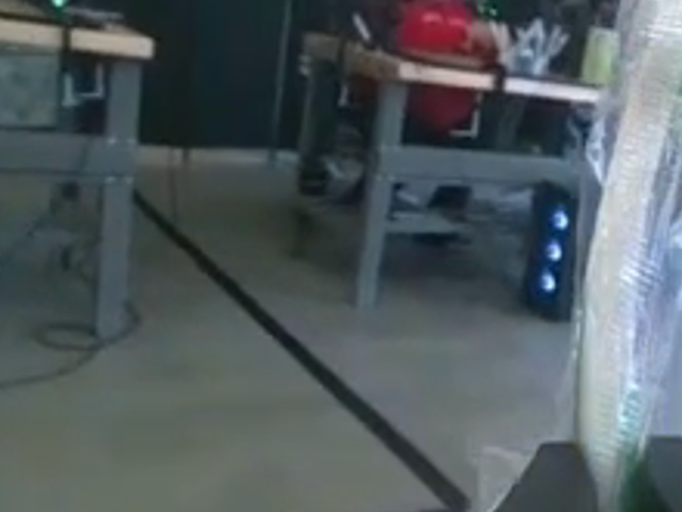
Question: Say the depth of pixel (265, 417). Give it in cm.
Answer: 276.0 cm, roughly.

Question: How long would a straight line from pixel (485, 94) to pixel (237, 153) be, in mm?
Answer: roughly 1637 mm

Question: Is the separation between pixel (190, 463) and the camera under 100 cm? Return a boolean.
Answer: false

